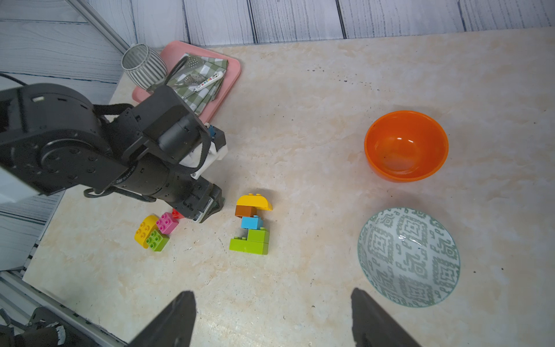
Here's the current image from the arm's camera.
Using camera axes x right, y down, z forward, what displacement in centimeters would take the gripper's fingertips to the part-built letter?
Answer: [-3.9, 1.8, 25.3]
